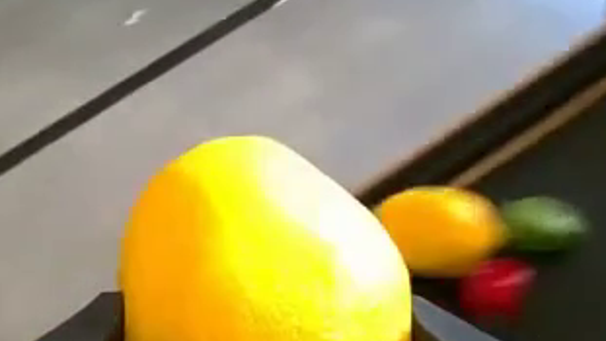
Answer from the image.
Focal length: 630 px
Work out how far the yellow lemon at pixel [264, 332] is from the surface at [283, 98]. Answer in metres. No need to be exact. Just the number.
1.7
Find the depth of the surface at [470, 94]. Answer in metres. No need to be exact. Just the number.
1.7
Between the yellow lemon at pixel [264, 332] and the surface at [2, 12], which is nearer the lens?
yellow lemon at pixel [264, 332]
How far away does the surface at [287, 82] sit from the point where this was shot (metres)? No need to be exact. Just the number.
1.8
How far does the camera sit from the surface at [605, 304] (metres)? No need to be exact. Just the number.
0.4
